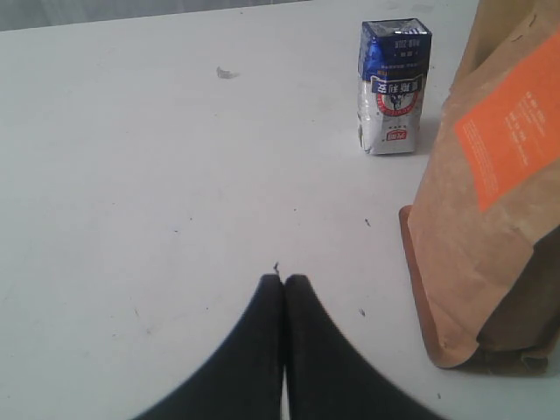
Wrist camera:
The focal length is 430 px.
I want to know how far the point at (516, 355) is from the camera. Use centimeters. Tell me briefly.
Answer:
From the lens, the point at (516, 355) is about 22.6 centimeters away.
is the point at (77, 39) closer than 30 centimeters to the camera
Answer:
No.
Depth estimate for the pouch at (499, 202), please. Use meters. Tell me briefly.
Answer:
The pouch at (499, 202) has a depth from the camera of 0.174 meters.
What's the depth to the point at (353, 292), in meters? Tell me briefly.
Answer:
The z-distance from the camera to the point at (353, 292) is 0.264 meters.
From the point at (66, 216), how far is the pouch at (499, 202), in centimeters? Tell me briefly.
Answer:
A string stretched from the point at (66, 216) to the pouch at (499, 202) would measure 29.7 centimeters.
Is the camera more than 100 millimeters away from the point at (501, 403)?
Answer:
Yes.
